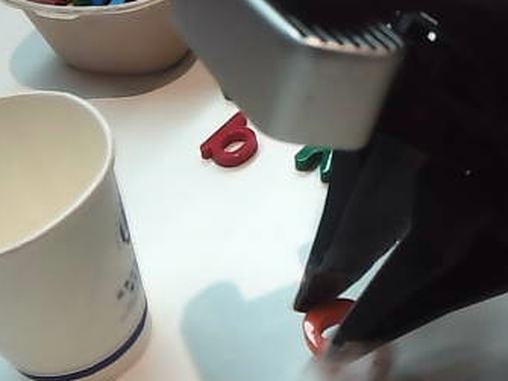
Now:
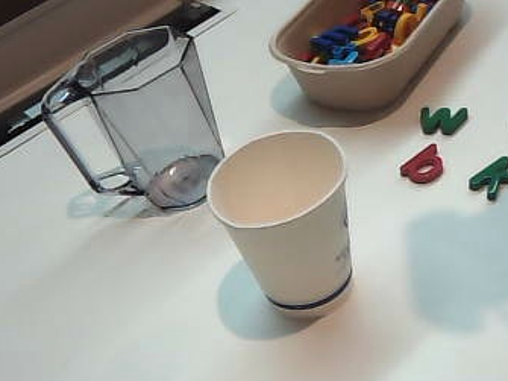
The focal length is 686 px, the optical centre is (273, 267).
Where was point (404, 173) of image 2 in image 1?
[206, 155]
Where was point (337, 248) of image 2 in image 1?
[117, 277]
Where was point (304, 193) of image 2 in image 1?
[55, 194]
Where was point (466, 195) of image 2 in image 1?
[292, 178]
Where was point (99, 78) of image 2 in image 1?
out of view
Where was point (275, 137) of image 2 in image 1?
out of view
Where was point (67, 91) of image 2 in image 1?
out of view
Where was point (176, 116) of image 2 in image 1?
out of view
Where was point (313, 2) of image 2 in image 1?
out of view
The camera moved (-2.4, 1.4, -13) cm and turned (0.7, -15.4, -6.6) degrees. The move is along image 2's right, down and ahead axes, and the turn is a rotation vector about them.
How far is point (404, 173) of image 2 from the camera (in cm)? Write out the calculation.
Match in image 1: (206, 155)
Lens distortion: small
With the camera's turn undone = (206, 155) rotated by (-0.7, 15.4, 6.6) degrees = (404, 166)
Shift in y = 166 - 173 = -7 px, too small to triangulate
Depth by eye ≈ 45.0 cm
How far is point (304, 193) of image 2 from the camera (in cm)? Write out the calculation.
Match in image 1: (55, 194)
Lens distortion: small
With the camera's turn undone = (55, 194) rotated by (-0.7, 15.4, 6.6) degrees = (255, 192)
Shift in x = 255 - 304 = -49 px
Pixels from centre = 255 - 273 = -18 px
Depth = (focal length · move right - pixels from centre · move ahead) / shift = (686 · (-2.4) - (-18) · (-13)) / (-49) = (-1646.4 - 234) / (-49) = -1880.4 / (-49) = 38.4 cm
